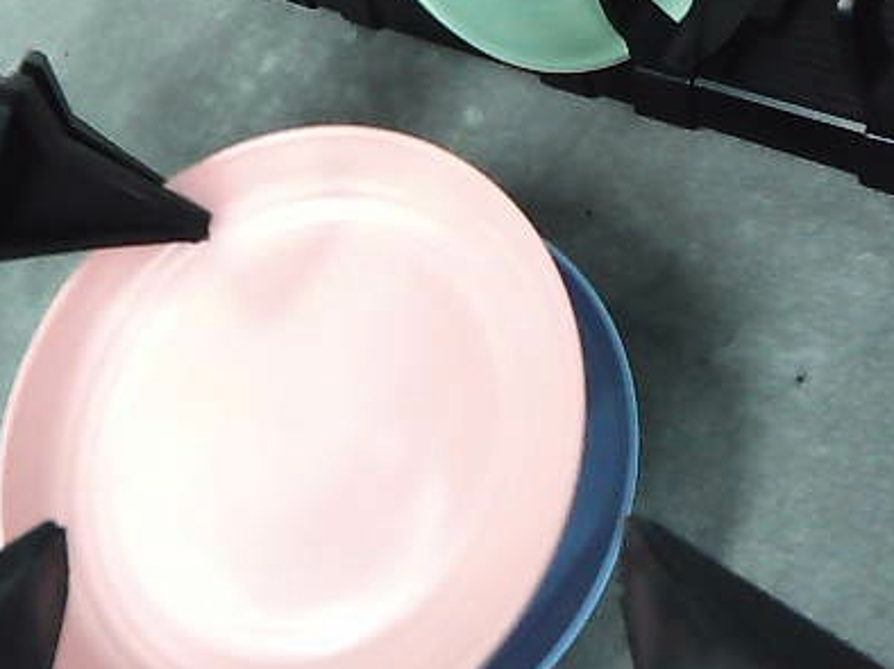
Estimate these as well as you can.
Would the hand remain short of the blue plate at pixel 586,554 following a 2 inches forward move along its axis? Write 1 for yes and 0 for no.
1
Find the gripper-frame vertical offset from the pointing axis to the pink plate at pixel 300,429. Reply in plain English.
The TCP, moving up or down in gripper coordinates to center on the pink plate at pixel 300,429, needs to go 3.4 inches down.
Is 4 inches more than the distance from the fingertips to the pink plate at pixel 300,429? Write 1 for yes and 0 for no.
0
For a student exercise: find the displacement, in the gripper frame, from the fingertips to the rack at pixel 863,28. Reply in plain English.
Move 5.6 inches right, 1.6 inches up and 7.4 inches forward.
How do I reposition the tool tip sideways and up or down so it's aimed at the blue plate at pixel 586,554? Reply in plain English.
Move 2.8 inches right and 4.1 inches down to align with the blue plate at pixel 586,554.
